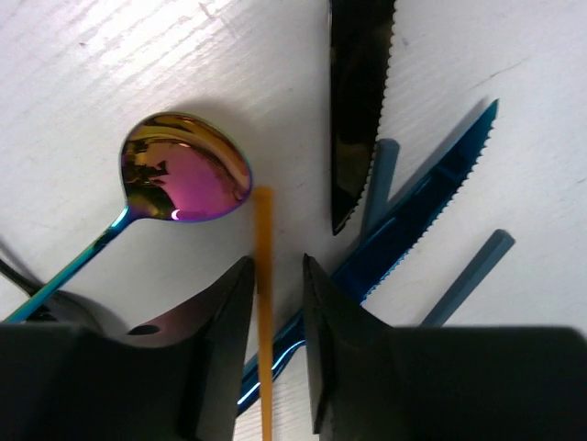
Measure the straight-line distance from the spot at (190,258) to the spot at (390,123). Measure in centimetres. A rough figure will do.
9 cm
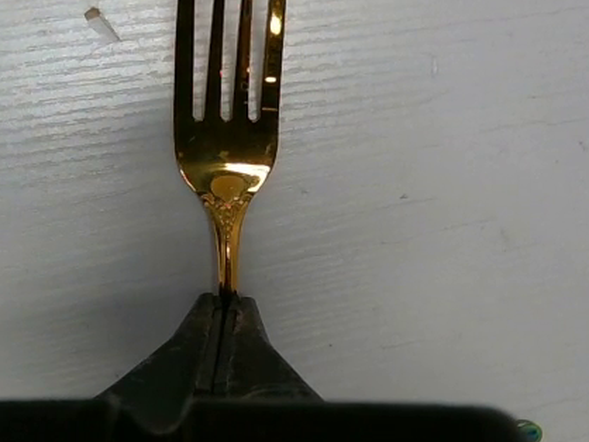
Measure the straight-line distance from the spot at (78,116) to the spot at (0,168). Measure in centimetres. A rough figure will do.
2 cm
